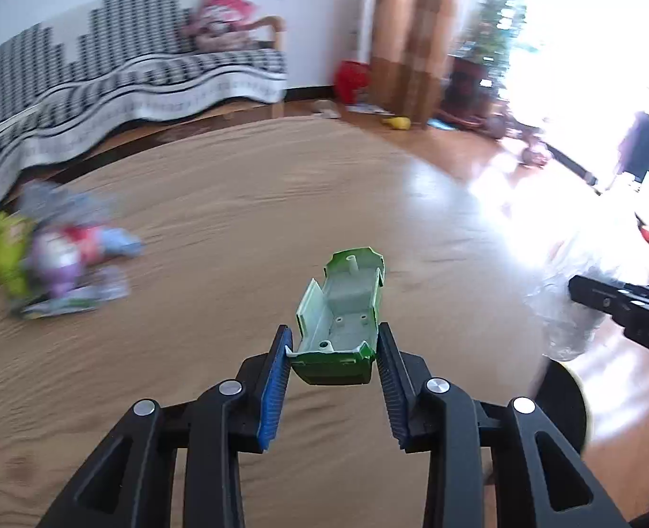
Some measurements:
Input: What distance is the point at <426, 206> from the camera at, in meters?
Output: 0.327 meters
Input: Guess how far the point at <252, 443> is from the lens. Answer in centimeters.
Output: 6.2 centimeters
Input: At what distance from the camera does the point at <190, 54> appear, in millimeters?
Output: 1038 millimeters
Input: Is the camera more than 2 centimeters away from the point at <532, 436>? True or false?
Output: True
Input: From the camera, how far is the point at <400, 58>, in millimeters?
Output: 1622 millimeters
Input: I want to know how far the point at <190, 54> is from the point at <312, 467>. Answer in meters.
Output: 1.584 meters
